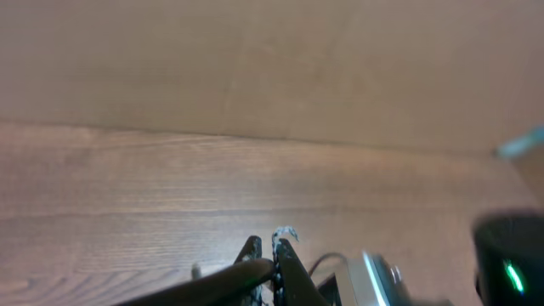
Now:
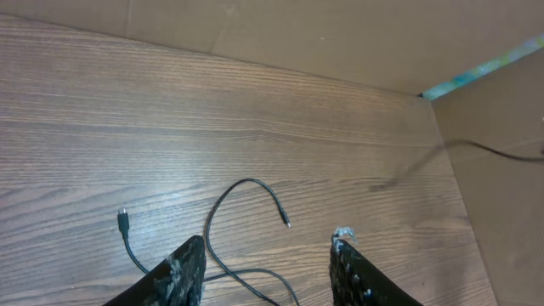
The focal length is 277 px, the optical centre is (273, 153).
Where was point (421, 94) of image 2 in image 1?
[494, 151]
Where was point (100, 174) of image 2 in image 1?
[203, 255]
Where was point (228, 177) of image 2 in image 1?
[312, 253]
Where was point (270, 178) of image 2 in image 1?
[351, 252]
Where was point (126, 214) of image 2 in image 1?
hidden
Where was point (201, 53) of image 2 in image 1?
[277, 139]
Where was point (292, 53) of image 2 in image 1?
[357, 130]
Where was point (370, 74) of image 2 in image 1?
[435, 139]
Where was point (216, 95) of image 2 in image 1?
[293, 175]
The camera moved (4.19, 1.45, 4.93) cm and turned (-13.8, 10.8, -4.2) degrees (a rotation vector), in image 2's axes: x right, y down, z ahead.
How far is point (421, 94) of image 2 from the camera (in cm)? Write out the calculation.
Match in image 1: (494, 151)
Lens distortion: small
With the camera's turn undone = (494, 151) rotated by (13.8, -10.8, 4.2) degrees = (425, 100)
Disparity in y = 100 - 94 = 6 px, too small to triangulate
Depth by eye ≈ 88.1 cm
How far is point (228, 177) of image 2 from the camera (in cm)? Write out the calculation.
Match in image 1: (312, 253)
Lens distortion: small
With the camera's turn undone = (312, 253) rotated by (13.8, -10.8, 4.2) degrees = (254, 182)
Disparity in x = 254 - 228 = 26 px
Pixels from centre = 254 - 273 = -19 px
Depth = (focal length × move right - pixels from centre × move ahead) / disparity = (277 × 4.19 - (-19) × 4.93) / 26 = (1160.63 - (-93.67)) / 26 = 1254.3 / 26 = 48.2 cm
